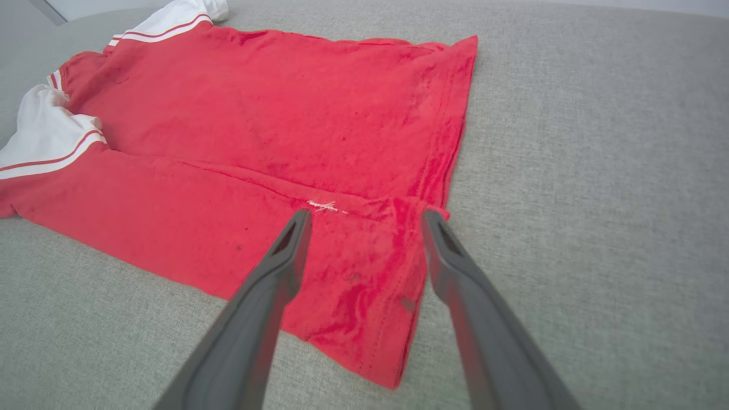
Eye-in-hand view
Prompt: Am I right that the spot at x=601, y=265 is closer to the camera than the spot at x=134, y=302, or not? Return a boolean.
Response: true

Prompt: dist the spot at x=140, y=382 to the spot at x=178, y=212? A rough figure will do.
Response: 0.11m

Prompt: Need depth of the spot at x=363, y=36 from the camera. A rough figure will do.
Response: 0.27m

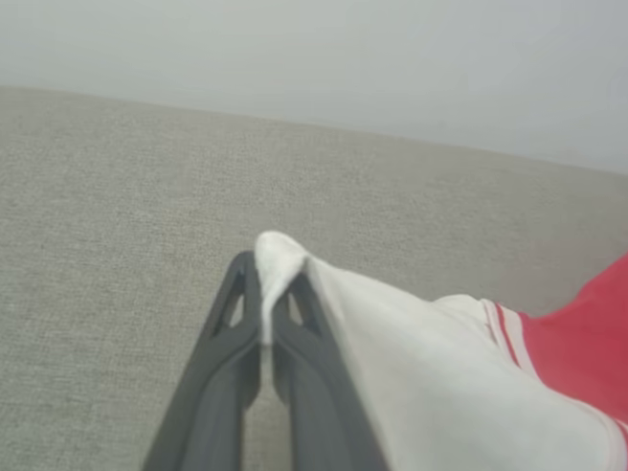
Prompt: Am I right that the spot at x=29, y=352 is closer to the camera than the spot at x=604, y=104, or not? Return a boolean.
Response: true

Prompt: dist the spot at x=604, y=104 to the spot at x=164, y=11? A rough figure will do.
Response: 0.60m

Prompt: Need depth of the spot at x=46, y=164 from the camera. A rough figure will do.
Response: 0.31m

